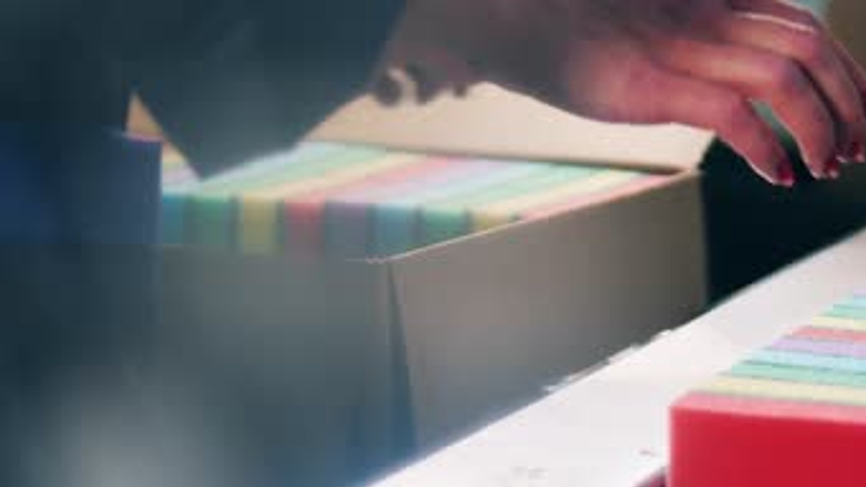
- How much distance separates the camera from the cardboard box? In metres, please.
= 1.29
